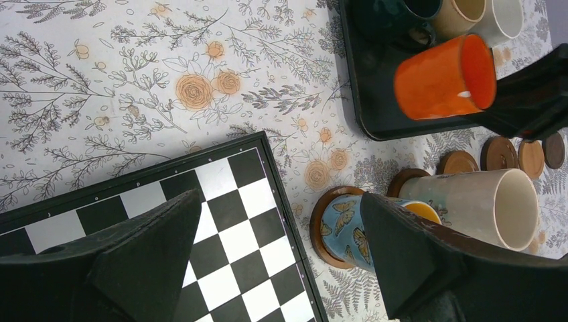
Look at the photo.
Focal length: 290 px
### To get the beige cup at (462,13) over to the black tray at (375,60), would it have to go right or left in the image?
left

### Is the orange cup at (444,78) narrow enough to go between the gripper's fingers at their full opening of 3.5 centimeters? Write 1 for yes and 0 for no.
0

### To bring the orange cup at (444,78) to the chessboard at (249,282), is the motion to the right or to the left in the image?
left

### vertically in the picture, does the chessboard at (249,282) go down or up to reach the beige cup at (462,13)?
up

